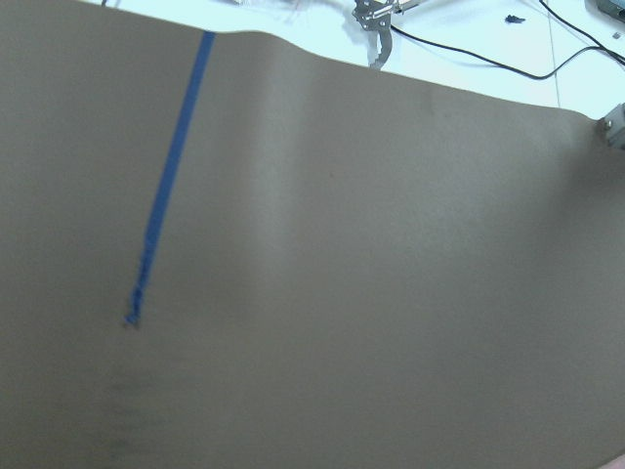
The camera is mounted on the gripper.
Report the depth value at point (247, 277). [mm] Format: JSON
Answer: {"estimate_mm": 316}
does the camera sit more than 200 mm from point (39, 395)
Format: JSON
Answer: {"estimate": true}
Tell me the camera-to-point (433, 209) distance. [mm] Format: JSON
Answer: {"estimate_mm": 363}
